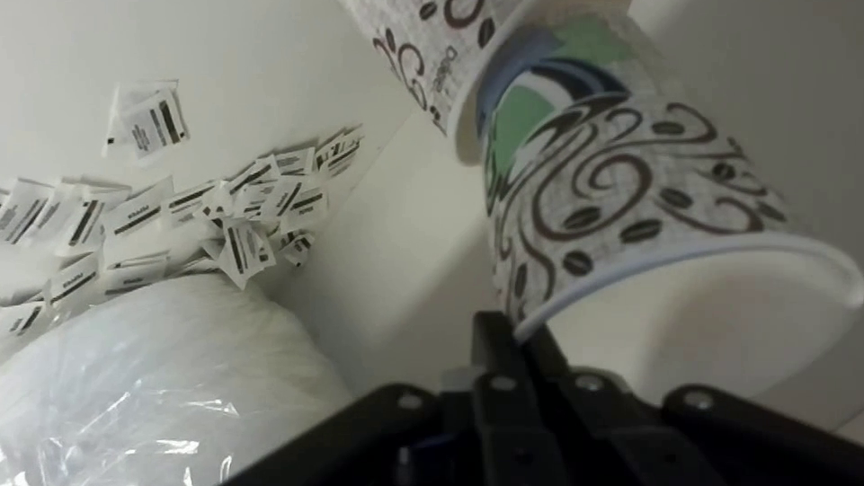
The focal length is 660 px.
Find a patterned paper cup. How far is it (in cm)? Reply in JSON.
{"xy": [658, 256], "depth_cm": 12.9}
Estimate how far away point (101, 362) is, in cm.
32.0
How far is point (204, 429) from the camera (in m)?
0.298
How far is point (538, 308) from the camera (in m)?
0.144
